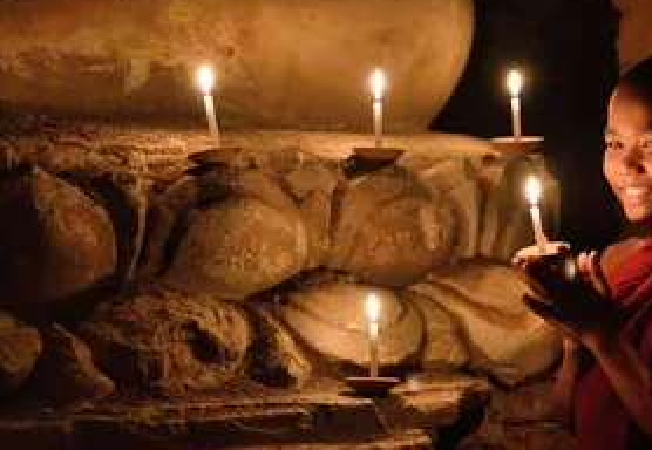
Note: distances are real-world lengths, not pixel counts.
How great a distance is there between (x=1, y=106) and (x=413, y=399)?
1.24 metres

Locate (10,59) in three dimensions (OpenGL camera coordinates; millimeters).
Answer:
(-709, 372, -3381)

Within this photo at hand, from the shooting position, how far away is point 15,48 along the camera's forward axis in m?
3.37

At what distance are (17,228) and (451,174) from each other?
1.00 m

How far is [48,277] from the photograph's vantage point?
2.90m

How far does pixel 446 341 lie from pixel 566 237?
102cm

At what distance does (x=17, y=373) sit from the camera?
272 centimetres

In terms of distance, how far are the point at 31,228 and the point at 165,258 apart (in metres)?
0.33

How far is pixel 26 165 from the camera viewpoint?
299 cm

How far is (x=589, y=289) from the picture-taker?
2.07m

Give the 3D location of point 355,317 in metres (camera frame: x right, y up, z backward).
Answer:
(0.06, -0.19, -3.05)

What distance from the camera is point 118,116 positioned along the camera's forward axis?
345 centimetres

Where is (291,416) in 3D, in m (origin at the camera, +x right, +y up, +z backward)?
(-0.06, -0.36, -2.72)

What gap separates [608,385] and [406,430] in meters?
0.74

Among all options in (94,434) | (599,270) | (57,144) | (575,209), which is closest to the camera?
(599,270)

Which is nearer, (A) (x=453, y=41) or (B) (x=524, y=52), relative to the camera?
(A) (x=453, y=41)

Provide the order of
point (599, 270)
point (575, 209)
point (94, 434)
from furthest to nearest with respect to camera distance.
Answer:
1. point (575, 209)
2. point (94, 434)
3. point (599, 270)

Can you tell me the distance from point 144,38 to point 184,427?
1.07m

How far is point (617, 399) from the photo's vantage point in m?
2.11

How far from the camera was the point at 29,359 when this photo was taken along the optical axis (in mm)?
2741

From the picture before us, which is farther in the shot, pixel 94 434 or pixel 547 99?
pixel 547 99

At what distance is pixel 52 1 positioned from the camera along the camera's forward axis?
132 inches

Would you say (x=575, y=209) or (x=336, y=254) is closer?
(x=336, y=254)
